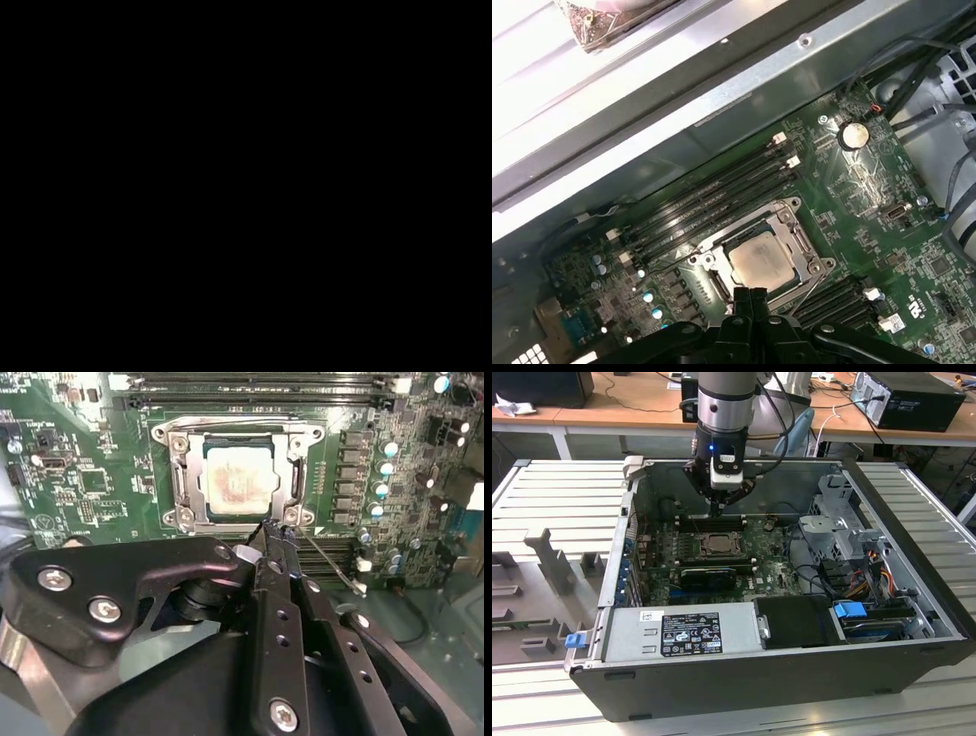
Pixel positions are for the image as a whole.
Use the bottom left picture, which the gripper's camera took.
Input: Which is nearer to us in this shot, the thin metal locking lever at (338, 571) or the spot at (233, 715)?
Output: spot at (233, 715)
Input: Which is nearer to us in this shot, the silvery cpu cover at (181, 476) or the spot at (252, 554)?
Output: spot at (252, 554)
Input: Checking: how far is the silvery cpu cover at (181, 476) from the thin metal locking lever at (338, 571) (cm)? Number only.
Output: 12.7
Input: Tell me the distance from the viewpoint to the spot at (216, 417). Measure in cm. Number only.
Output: 20.4
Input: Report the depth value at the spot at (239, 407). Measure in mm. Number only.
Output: 203
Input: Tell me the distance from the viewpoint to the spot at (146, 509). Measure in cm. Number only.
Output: 23.6
